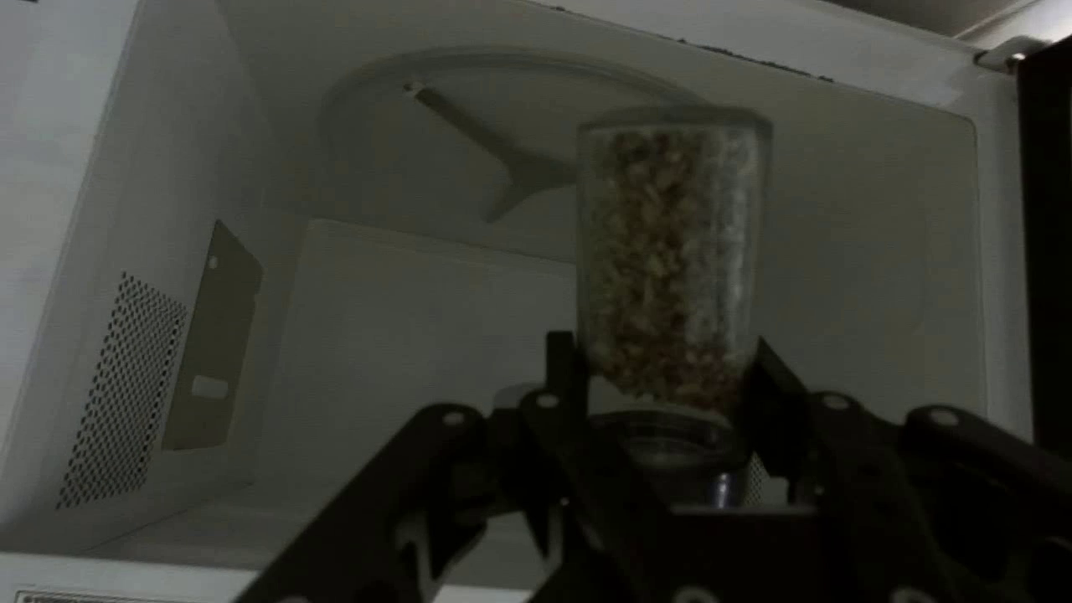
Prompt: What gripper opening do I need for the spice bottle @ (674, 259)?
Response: It's about 1.5 in across.

